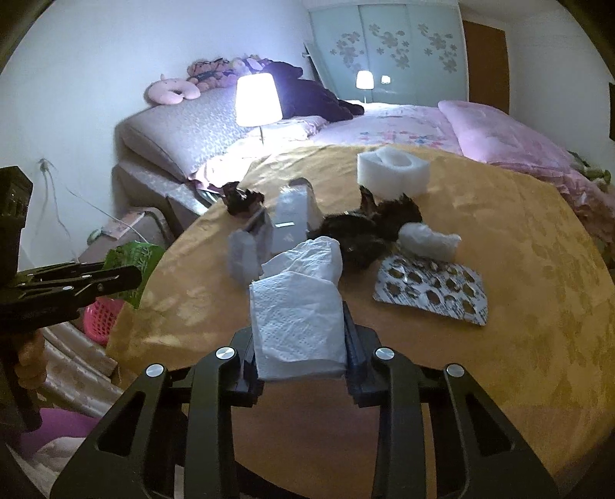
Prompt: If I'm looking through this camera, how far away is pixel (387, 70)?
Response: I'd estimate 249.2 cm.

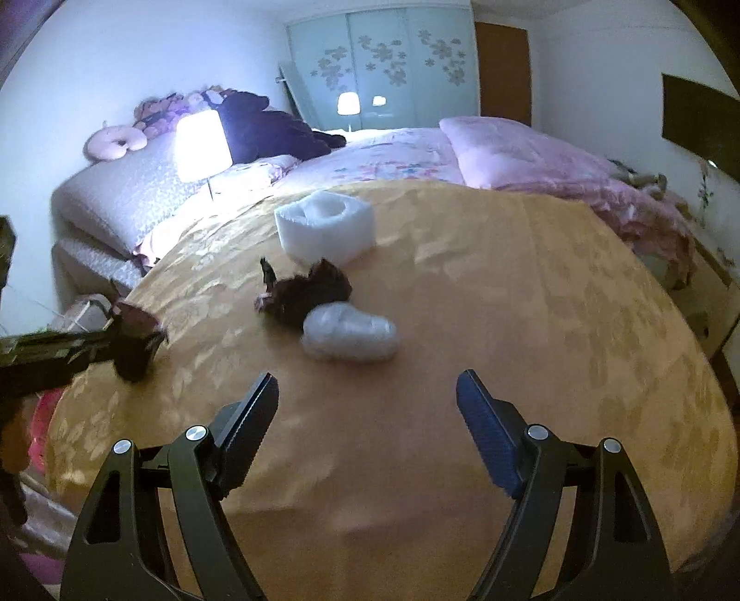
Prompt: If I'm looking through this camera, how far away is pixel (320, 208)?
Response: I'd estimate 24.5 cm.

